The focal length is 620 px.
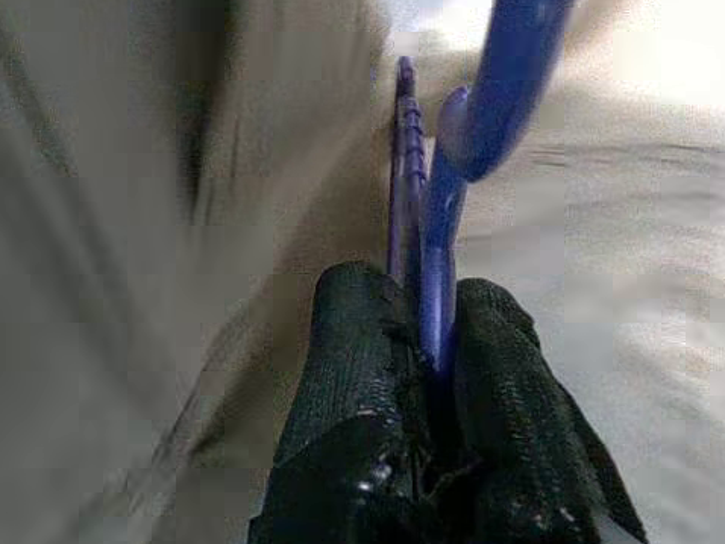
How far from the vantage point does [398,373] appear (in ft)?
0.22

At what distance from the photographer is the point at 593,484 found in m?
0.06

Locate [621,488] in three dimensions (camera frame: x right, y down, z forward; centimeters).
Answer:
(2.6, 2.2, 6.3)

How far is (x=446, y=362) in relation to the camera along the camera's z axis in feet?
0.25

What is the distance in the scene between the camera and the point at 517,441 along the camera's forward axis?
66 millimetres

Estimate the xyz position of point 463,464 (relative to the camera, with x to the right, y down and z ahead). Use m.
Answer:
(0.010, 0.020, 0.064)

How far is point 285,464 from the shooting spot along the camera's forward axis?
60mm

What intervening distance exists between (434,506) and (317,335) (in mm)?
21

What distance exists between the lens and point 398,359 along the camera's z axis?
0.07 m

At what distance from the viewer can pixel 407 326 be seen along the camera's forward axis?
2.82 inches

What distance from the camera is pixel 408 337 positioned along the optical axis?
71 millimetres

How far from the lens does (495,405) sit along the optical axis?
6.9cm

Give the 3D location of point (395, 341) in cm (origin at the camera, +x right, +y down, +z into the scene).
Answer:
(0.4, 0.8, 6.9)
